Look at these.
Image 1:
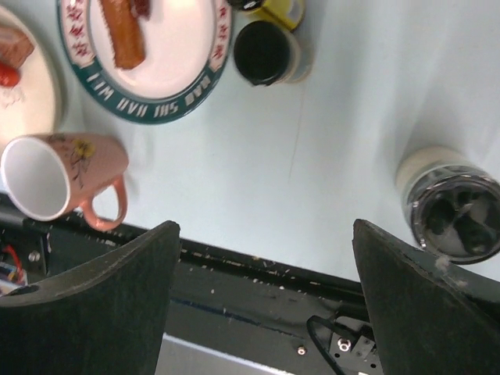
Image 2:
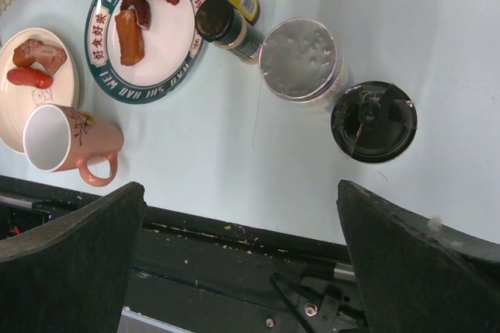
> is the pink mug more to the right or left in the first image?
left
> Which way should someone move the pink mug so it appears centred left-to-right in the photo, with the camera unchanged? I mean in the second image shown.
right
